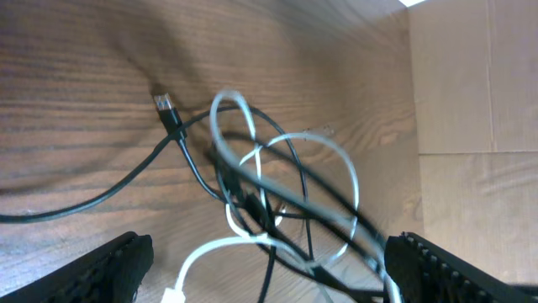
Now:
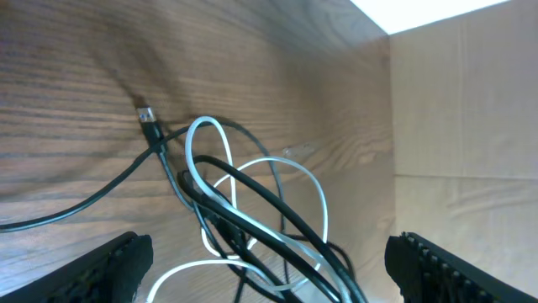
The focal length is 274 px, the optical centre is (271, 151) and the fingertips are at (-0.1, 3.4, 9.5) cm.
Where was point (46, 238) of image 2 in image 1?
[77, 227]
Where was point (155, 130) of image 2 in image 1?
[173, 116]
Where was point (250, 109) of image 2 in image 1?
[267, 92]
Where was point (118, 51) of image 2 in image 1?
[132, 40]
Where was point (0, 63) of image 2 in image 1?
[20, 58]
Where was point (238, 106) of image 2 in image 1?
[254, 90]
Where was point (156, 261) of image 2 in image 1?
[183, 247]
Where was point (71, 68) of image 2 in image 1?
[87, 59]
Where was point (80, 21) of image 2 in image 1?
[92, 11]
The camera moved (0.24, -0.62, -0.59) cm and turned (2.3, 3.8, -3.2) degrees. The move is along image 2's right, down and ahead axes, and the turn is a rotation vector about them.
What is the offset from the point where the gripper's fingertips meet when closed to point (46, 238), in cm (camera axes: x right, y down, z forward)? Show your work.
Same point in image 1: (77, 227)
Lens distortion: small
Without the rotation = (77, 227) rotated by (-2.3, -3.8, 3.2) degrees = (41, 231)
Disparity in y = 231 - 238 = -7 px, too small to triangulate
Depth by eye ≈ 17.8 cm
Right of the camera ≈ -14.8 cm
Down from the camera ≈ 5.7 cm
Offset = (right, down, depth) - fingertips = (-14.8, 5.7, 17.8) - (-0.1, 3.4, 9.5) = (-14.7, 2.3, 8.3) cm
Between the fingers? no
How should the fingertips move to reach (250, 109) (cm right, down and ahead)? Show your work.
Same point in image 1: (267, 92)
Lens distortion: small
Without the rotation = (267, 92) rotated by (-2.3, -3.8, 3.2) degrees = (252, 103)
Disparity in y = 103 - 109 = -6 px, too small to triangulate
Depth by eye ≈ 33.3 cm
Right of the camera = (x - centre x) · depth / focal length = (250 - 271) · 33.3 / 274 = -2.6 cm
Down from the camera = (y - centre y) · depth / focal length = (109 - 151) · 33.3 / 274 = -5.1 cm
Offset = (right, down, depth) - fingertips = (-2.6, -5.1, 33.3) - (-0.1, 3.4, 9.5) = (-2.5, -8.5, 23.8) cm
Between the fingers? no
